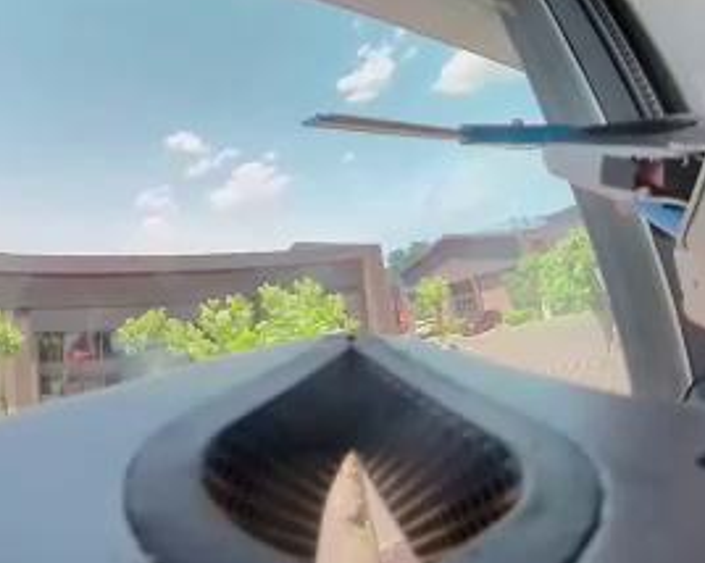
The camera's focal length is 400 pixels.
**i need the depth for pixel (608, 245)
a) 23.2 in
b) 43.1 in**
a

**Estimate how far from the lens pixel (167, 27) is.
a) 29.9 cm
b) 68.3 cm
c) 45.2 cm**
a

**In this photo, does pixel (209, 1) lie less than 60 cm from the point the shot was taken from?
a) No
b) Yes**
b

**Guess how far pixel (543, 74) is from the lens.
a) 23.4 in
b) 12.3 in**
a

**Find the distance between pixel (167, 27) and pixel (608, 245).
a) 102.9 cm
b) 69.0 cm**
b

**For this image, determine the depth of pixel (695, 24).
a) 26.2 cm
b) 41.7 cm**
b

